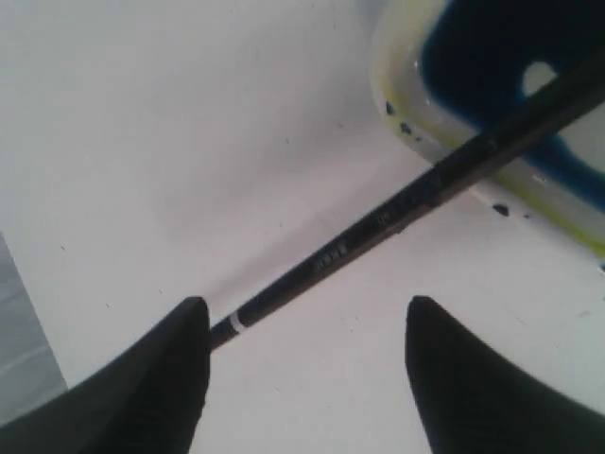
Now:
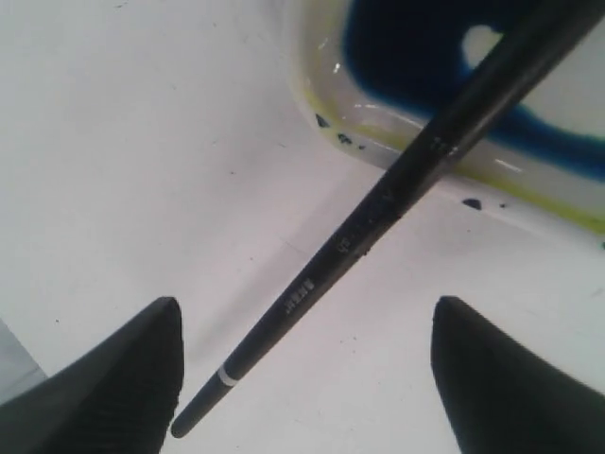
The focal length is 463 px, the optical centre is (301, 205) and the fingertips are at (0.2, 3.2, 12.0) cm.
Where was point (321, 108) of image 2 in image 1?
[393, 97]
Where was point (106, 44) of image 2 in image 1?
out of view
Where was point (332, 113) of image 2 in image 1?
[400, 104]
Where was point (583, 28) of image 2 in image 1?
out of view
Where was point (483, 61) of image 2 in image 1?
[536, 93]
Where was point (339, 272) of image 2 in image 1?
[372, 242]
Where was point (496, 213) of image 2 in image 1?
[519, 222]
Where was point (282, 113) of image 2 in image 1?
[351, 97]
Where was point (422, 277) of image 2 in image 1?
[436, 269]
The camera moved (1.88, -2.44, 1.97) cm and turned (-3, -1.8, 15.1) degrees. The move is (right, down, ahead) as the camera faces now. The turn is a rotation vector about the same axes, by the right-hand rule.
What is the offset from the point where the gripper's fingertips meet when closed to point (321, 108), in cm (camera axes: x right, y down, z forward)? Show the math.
Match in image 1: (393, 97)
Lens distortion: small
Corrected for the turn = (393, 97) rotated by (3, 1.8, -15.1) degrees = (374, 48)
Shift in y = 48 - 108 = -60 px
Pixels from centre = 48 - 205 = -157 px
Depth = (focal length * move down - pixels from centre * move ahead) / shift = (463 * (-2.44) - (-157) * 1.97) / (-60) = (-1129.72 - (-309.29)) / (-60) = -820.43 / (-60) = 13.7 cm
Right of the camera = (x - centre x) * depth / focal length = (321 - 301) * 13.7 / 463 = 0.6 cm
Down from the camera = (y - centre y) * depth / focal length = (108 - 205) * 13.7 / 463 = -2.9 cm
From the fingertips = (right, down, depth) - fingertips = (0.6, -2.9, 13.7) - (0.2, 3.2, 12.0) = (0.4, -6.1, 1.7) cm
Between the fingers? no
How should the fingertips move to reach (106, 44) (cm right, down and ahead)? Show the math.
Match in image 1: out of view, so can't triangulate
Depth: about 19.2 cm
Right of the camera = (x - centre x) * depth / focal length = (106 - 301) * 19.2 / 463 = -8.1 cm
Down from the camera = (y - centre y) * depth / focal length = (44 - 205) * 19.2 / 463 = -6.7 cm
From the fingertips = (right, down, depth) - fingertips = (-8.1, -6.7, 19.2) - (0.2, 3.2, 12.0) = (-8.3, -9.9, 7.2) cm
Between the fingers? no
